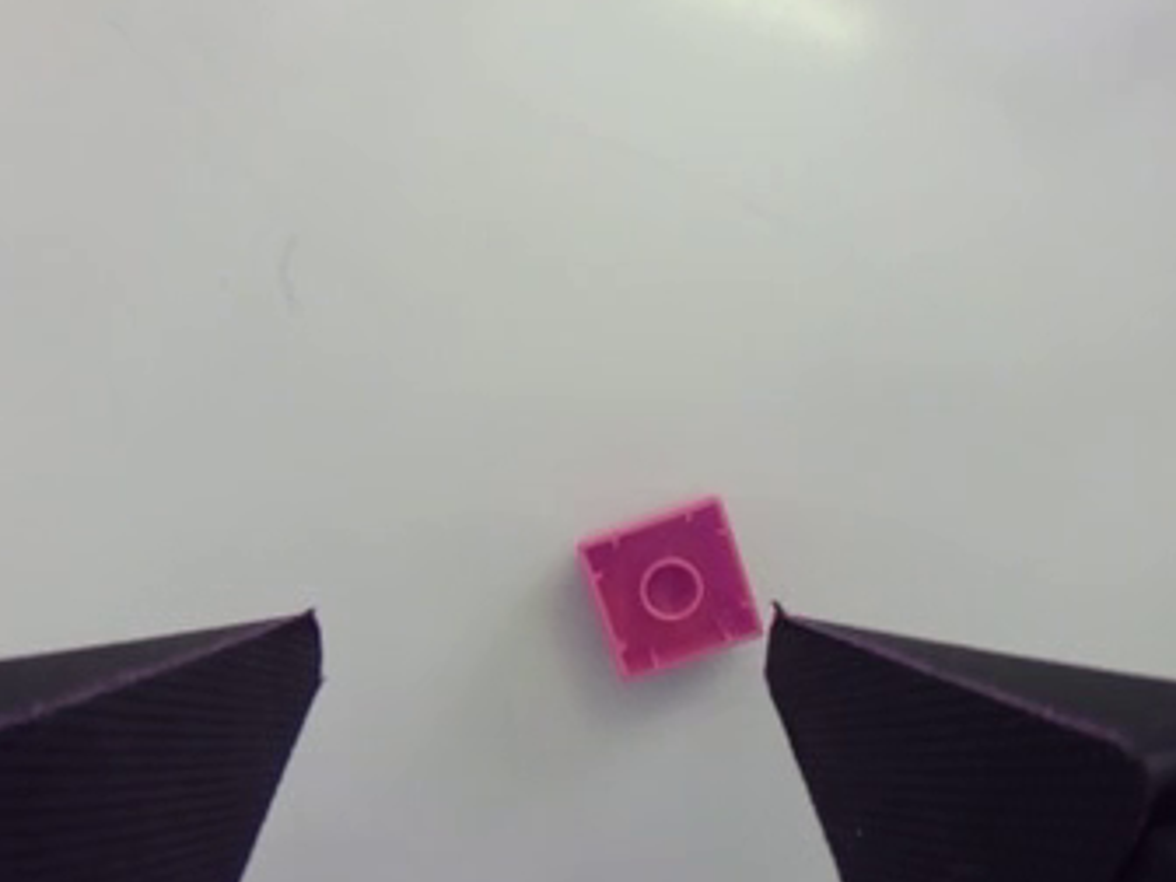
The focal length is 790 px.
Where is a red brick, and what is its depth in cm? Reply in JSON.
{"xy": [666, 589], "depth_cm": 16.4}
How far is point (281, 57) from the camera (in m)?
0.199
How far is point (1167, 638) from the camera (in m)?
0.172
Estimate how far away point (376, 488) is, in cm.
19.1
